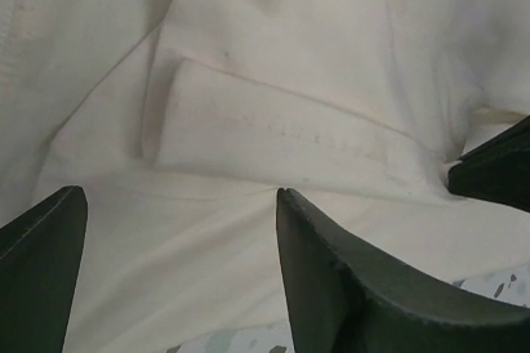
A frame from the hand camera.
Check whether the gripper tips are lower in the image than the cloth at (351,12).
Yes
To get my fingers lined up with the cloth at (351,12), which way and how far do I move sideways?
Right: 72 mm
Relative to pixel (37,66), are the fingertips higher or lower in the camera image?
Lower
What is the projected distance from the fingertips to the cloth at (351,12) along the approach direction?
99 mm
